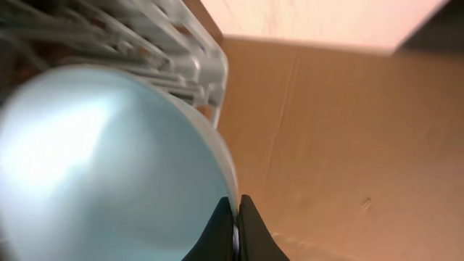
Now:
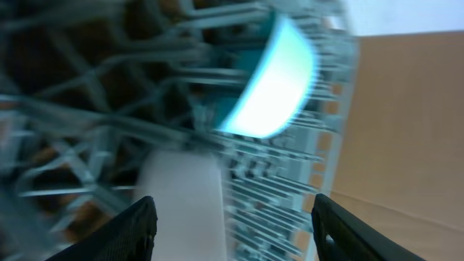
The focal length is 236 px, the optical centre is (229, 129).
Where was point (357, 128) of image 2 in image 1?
[239, 144]
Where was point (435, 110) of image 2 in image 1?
[310, 129]
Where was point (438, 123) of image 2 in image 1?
[312, 143]
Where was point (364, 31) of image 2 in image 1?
[249, 31]
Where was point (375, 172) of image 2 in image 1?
[254, 194]
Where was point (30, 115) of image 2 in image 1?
out of view
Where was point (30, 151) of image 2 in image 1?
out of view
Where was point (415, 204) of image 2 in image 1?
[288, 227]
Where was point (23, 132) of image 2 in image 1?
out of view
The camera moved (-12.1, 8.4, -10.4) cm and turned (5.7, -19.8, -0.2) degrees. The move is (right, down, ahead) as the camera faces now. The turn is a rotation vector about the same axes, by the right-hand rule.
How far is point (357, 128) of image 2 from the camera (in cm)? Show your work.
Same point in image 1: (239, 144)
Lens distortion: small
Without the rotation = (239, 144) rotated by (-5.7, 19.8, 0.2) degrees = (326, 170)
Shift in y = 170 - 128 = 42 px
Pixels from centre = 170 - 129 = 41 px
Depth = (focal length × move down - pixels from centre × move ahead) / shift = (236 × 8.4 - 41 × (-10.4)) / 42 = (1982.4 - (-426.4)) / 42 = 2408.8 / 42 = 57.4 cm
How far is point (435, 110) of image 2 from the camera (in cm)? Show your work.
Same point in image 1: (310, 129)
Lens distortion: small
Without the rotation = (310, 129) rotated by (-5.7, 19.8, 0.2) degrees = (419, 156)
Shift in y = 156 - 110 = 46 px
Pixels from centre = 156 - 129 = 27 px
Depth = (focal length × move down - pixels from centre × move ahead) / shift = (236 × 8.4 - 27 × (-10.4)) / 46 = (1982.4 - (-280.8)) / 46 = 2263.2 / 46 = 49.2 cm
